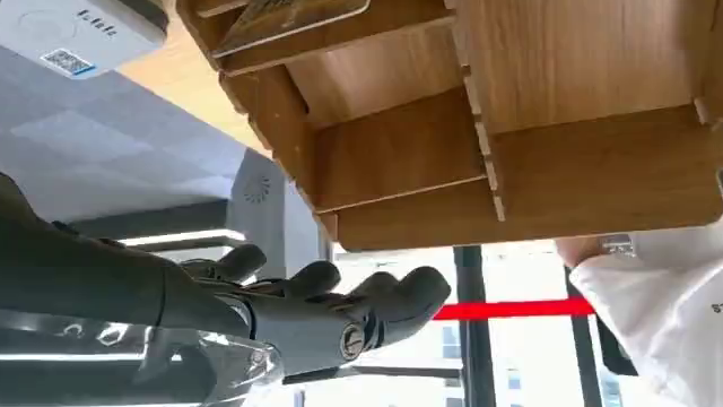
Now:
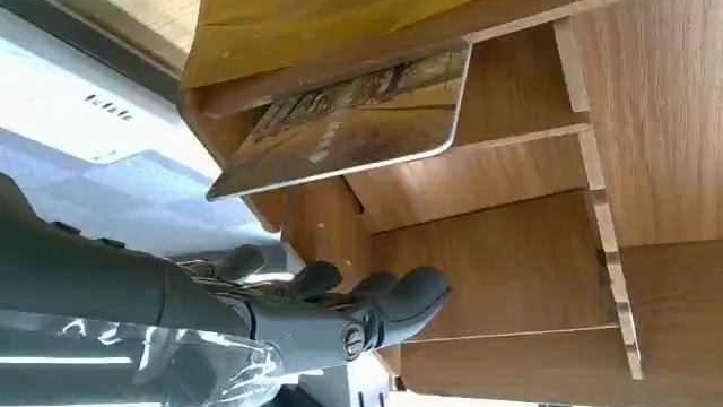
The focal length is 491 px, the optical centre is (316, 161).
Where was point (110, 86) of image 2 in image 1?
[100, 3]
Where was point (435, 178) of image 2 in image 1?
[362, 77]
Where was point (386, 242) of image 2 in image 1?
[327, 135]
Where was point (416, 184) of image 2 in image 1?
[348, 84]
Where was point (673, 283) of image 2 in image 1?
[530, 155]
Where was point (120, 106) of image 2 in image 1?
[107, 22]
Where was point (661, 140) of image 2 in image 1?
[518, 46]
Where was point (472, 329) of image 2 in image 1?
[390, 191]
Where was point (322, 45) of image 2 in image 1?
out of view
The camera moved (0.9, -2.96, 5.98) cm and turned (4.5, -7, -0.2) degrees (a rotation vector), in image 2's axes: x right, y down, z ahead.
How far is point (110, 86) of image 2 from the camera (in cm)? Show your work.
In image 1: (100, 3)
Lens distortion: small
With the camera's turn undone = (100, 3) rotated by (-4.5, 7, 0.2) degrees = (172, 50)
Disparity in x = 172 - 110 = 62 px
Pixels from centre = 172 - 316 = -144 px
Depth = (focal length × move right - pixels from centre × move ahead) / disparity = (491 × 0.9 - (-144) × 5.98) / 62 = (441.9 - (-861.12)) / 62 = 1303.02 / 62 = 21.0 cm
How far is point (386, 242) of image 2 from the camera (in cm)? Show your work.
In image 1: (327, 135)
Lens distortion: small
With the camera's turn undone = (327, 135) rotated by (-4.5, 7, 0.2) degrees = (387, 174)
Disparity in y = 174 - 242 = -68 px
Pixels from centre = 174 - 161 = 13 px
Depth = (focal length × move down - pixels from centre × move ahead) / disparity = (491 × (-2.96) - 13 × 5.98) / (-68) = (-1453.36 - 77.74) / (-68) = -1531.1 / (-68) = 22.5 cm
